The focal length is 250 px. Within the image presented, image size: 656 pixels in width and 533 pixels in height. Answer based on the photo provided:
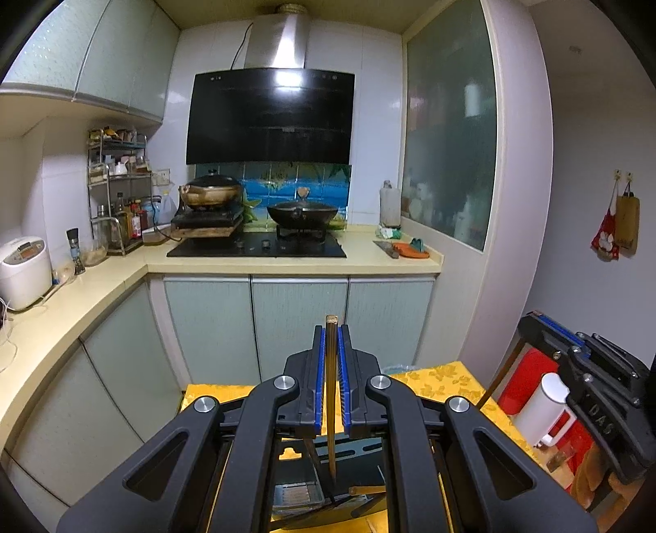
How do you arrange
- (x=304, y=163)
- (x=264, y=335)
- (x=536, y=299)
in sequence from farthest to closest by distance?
(x=536, y=299) > (x=304, y=163) > (x=264, y=335)

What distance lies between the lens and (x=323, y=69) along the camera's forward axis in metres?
1.080

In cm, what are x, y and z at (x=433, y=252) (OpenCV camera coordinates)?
(45.4, -8.3, 101.5)

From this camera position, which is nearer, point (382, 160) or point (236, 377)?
point (236, 377)

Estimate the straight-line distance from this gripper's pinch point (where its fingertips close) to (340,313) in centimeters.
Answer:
87.2

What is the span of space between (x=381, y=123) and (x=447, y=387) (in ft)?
4.417

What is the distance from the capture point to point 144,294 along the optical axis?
796 mm

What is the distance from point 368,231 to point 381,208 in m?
0.162

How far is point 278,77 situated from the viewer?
0.966 metres

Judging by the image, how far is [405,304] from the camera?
3.350 feet

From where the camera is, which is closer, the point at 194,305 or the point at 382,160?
the point at 194,305

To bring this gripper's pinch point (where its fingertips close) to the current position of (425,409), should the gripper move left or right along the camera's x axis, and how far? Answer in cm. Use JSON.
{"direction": "right", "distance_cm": 3.3}

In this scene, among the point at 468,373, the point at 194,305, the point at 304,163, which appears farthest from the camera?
the point at 304,163

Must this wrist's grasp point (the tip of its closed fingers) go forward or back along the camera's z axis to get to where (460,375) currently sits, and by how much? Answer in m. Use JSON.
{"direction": "forward", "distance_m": 0.390}

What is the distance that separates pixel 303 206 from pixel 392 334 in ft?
2.209

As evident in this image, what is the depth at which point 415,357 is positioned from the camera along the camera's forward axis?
1152 mm

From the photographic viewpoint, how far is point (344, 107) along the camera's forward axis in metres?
1.077

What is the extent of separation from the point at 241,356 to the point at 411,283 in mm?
785

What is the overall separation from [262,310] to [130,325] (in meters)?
0.519

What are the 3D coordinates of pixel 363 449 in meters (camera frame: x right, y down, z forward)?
(0.037, 0.183, 0.212)

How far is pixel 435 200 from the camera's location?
3.382ft

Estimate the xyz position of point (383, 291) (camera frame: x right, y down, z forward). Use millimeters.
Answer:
(222, 75, 983)

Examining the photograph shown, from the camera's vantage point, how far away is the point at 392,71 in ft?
3.679

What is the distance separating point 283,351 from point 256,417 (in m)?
1.021

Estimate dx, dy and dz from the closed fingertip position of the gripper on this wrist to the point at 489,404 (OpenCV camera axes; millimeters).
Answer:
(359, 259, 287)

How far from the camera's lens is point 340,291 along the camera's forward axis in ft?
3.133

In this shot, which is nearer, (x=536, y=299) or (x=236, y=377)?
(x=236, y=377)
